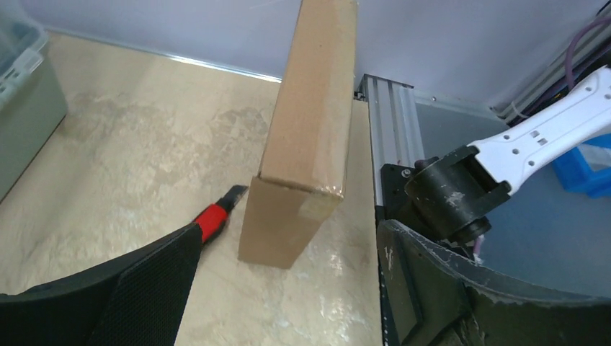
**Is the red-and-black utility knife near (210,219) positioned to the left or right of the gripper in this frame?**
Easy: left.

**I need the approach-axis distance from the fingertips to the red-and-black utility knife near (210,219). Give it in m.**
Approx. 0.116 metres.

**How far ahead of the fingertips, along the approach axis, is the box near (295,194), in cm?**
The box near (295,194) is 5.2 centimetres ahead.

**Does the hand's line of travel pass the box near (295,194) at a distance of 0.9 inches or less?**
No

